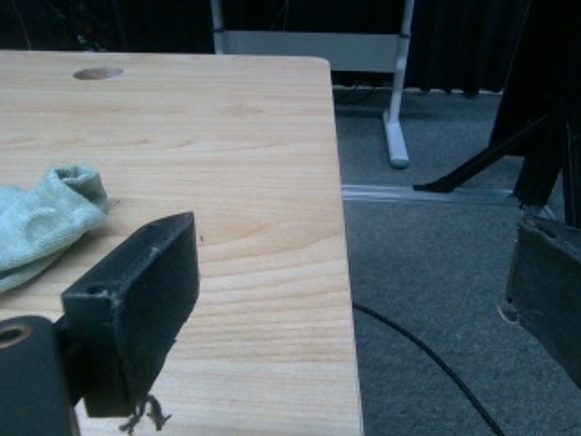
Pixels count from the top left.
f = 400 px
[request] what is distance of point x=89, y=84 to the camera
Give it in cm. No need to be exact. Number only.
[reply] 41
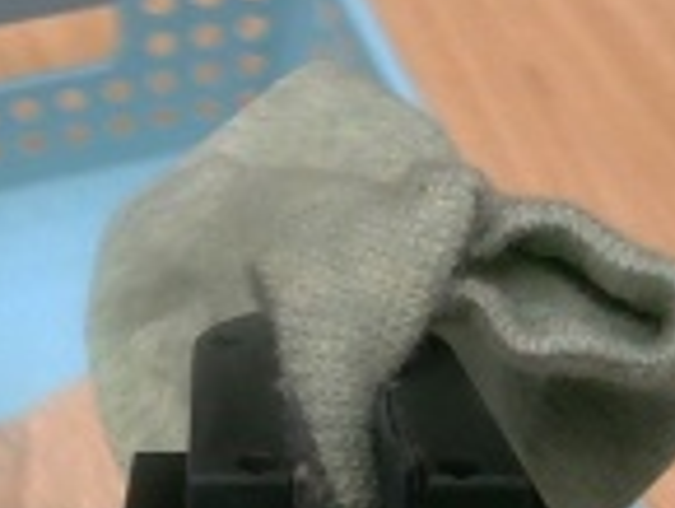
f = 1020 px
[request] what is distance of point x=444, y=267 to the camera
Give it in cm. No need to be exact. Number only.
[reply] 10
